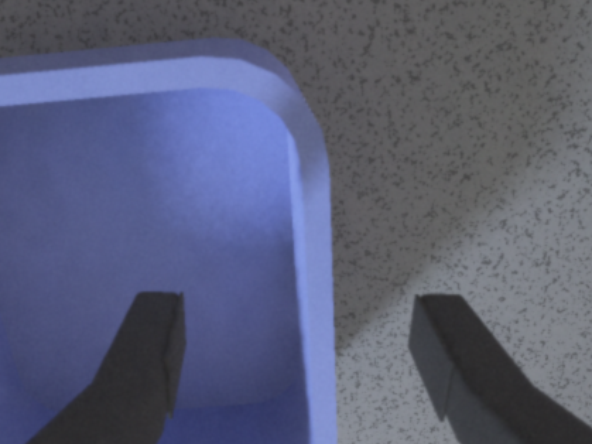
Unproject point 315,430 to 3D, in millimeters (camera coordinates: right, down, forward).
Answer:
(5, 54, 148)

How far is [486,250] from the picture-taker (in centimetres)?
19.1

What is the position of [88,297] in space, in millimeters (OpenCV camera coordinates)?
(-68, 25, 182)

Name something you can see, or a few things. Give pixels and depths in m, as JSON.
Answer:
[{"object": "bin", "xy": [64, 245], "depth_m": 0.175}]

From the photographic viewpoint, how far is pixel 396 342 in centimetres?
20.1

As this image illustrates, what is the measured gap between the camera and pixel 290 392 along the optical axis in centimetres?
19.8

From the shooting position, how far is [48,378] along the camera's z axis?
7.59 inches

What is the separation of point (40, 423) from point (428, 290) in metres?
0.141

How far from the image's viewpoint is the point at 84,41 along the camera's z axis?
157 millimetres

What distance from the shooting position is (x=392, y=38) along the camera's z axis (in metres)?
0.164

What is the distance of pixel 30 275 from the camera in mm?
178

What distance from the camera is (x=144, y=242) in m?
0.177

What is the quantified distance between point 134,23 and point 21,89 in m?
0.054
